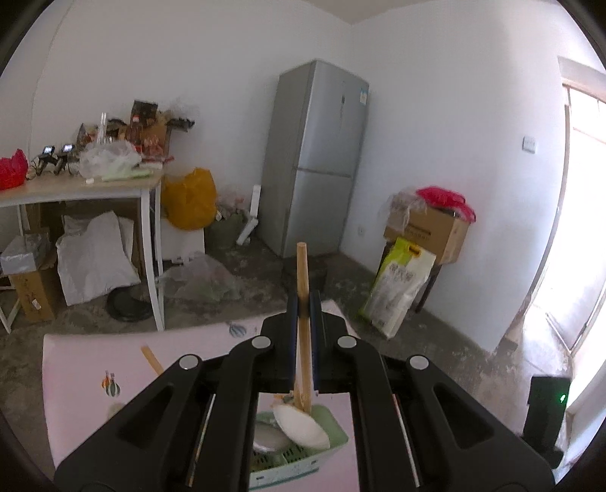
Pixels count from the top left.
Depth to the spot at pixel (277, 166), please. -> Its depth is about 1.89 metres.
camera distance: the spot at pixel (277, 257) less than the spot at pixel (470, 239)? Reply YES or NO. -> NO
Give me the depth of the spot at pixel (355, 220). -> 2.12 metres.
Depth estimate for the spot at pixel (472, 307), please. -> I'd estimate 1.24 metres.
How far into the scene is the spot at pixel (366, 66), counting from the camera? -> Maybe 1.76 metres.
